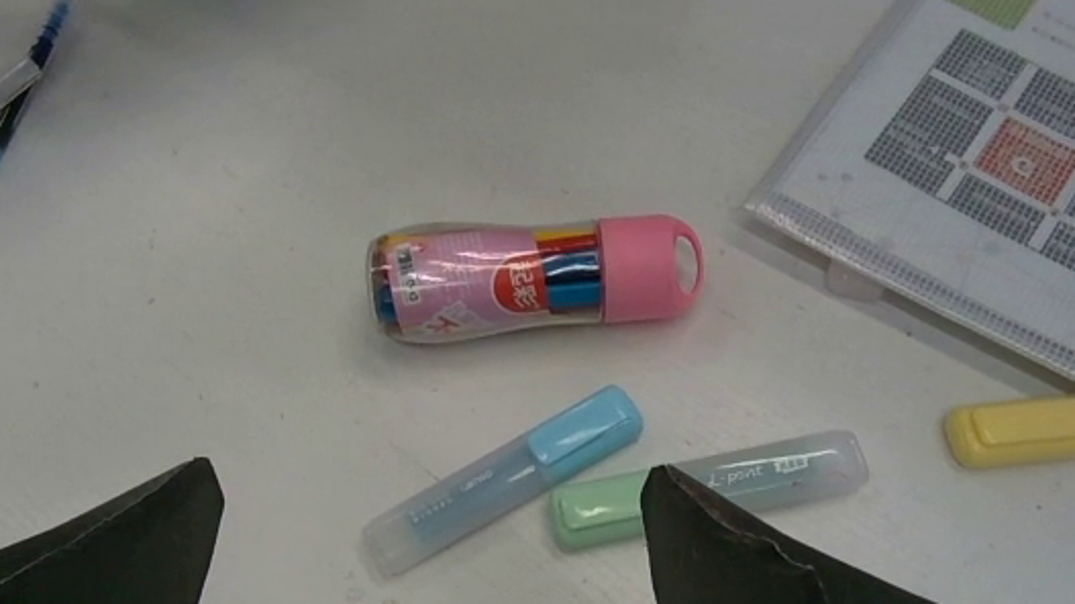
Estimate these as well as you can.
(1) What depth would a depth sensor at the camera report for the pen tube at (606,423)?
[a] 31.0 cm [b] 14.3 cm [c] 21.0 cm [d] 9.7 cm
Solution: a
(2) What gripper opening do I need for the pen tube at (606,423)?
[a] 0.8 cm [b] 0.4 cm [c] 1.4 cm [d] 2.4 cm
Solution: d
(3) Camera distance of the green highlighter at (818,466)?
[a] 48.8 cm [b] 17.9 cm [c] 29.5 cm
Solution: c
